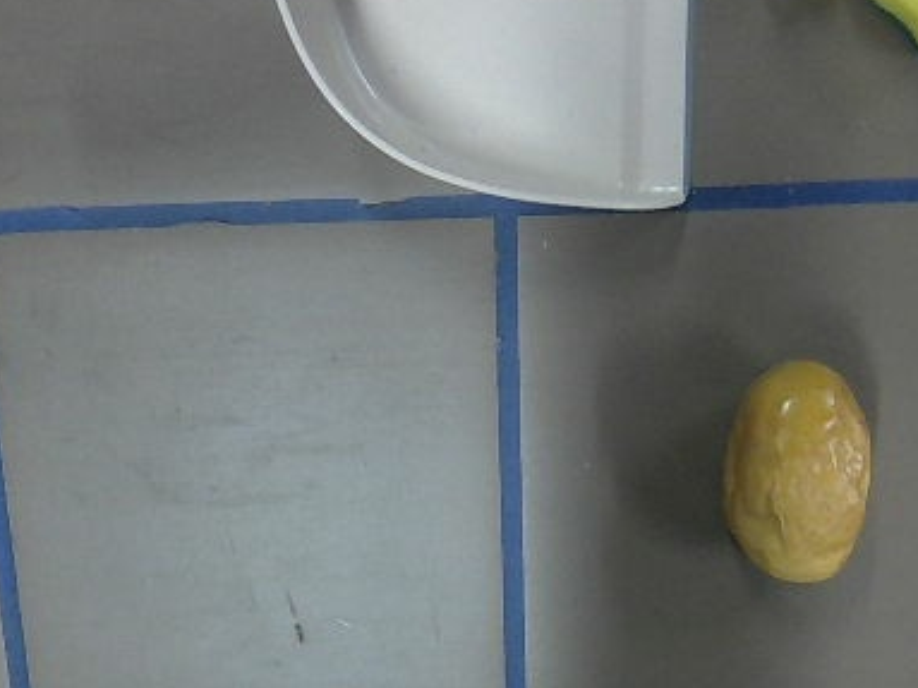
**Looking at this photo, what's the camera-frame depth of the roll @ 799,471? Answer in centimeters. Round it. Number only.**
44

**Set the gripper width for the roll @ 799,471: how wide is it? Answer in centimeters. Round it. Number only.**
6

